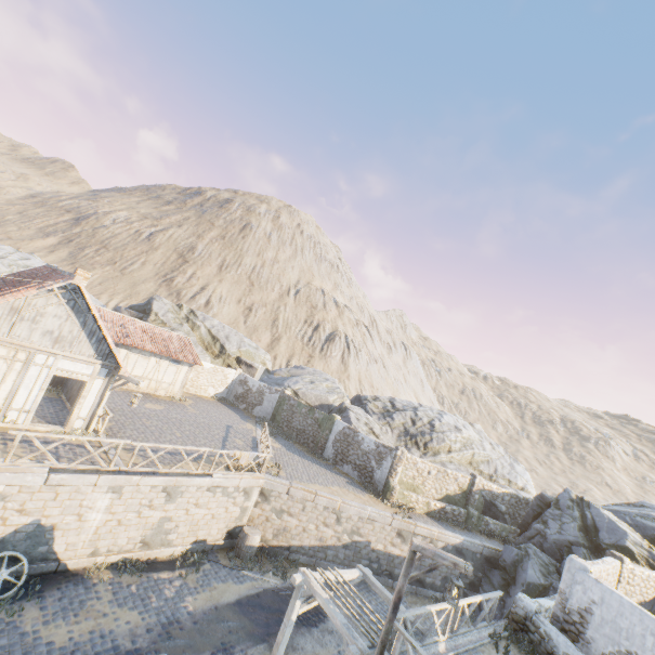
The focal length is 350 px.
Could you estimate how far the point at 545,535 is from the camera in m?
19.4

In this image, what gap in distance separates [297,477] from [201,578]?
6621 millimetres

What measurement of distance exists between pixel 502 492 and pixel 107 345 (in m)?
25.8

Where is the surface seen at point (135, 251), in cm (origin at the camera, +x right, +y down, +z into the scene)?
(-3449, -1364, 6316)

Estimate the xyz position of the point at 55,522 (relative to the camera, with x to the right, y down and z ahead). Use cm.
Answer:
(-886, 637, 1156)

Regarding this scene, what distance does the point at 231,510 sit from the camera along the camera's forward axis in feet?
54.0

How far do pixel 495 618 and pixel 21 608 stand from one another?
65.5 feet

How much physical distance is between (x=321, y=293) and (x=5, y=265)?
55065 millimetres

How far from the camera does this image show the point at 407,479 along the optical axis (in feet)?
74.3

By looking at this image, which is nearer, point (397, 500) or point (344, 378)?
point (397, 500)

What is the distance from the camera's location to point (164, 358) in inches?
1011

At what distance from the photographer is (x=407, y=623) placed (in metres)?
8.94

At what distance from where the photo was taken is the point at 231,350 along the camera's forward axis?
36.1 m

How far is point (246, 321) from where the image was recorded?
59.7 meters

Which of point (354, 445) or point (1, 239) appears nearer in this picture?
point (354, 445)

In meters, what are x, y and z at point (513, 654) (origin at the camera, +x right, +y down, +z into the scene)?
(5.89, 10.33, 10.89)

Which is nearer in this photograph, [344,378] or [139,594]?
[139,594]

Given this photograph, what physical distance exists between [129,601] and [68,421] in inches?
279

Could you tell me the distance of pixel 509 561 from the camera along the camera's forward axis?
19085 mm

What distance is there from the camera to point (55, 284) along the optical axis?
12.5 metres

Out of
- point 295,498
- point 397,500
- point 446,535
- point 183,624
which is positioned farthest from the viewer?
point 397,500

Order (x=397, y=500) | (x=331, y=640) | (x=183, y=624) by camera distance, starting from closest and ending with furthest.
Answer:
(x=183, y=624)
(x=331, y=640)
(x=397, y=500)

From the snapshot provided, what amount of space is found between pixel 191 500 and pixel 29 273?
41.7ft
